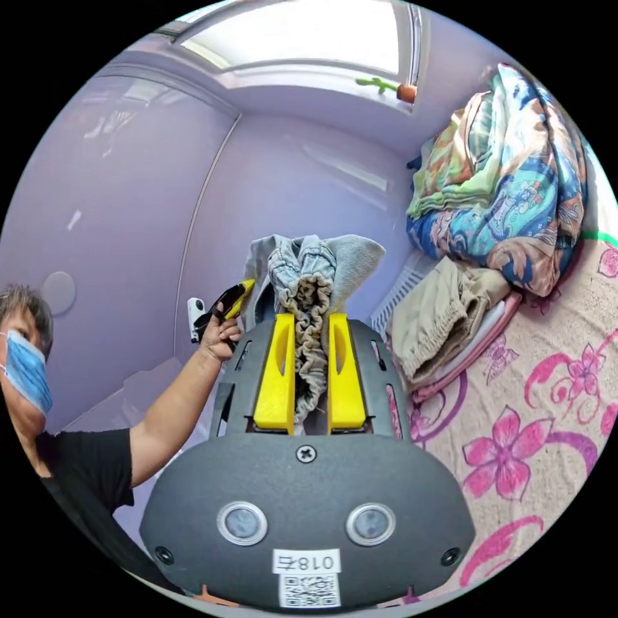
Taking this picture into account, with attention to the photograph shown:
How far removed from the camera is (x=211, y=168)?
1.312m

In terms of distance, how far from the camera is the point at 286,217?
1.275 metres

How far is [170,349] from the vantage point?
245.2 cm

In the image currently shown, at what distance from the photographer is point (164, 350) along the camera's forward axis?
2323mm

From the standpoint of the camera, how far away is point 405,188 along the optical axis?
0.910m

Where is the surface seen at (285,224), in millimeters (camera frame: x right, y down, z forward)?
(-175, -695, 1297)

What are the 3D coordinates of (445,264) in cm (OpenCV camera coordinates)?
(37.1, -13.8, 40.1)

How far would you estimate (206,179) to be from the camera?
4.479ft

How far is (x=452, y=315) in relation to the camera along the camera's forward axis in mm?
255

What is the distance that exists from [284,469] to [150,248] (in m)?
2.100

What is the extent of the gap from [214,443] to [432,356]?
0.325 metres

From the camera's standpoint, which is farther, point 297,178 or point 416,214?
point 297,178

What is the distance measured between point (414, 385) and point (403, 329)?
14.2 cm

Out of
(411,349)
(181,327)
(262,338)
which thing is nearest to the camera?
(262,338)

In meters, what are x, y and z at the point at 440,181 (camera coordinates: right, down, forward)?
(0.438, -0.443, 0.409)

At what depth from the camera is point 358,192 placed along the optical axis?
103.9 centimetres

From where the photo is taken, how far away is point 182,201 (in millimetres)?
1317

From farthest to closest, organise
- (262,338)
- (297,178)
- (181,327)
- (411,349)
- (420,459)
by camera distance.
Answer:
(181,327) → (297,178) → (411,349) → (262,338) → (420,459)

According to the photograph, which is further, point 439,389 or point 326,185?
point 326,185

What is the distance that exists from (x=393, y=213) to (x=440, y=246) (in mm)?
724

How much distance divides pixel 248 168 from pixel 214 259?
903 mm

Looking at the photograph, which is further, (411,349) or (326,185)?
(326,185)

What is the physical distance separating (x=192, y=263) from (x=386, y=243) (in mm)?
1915
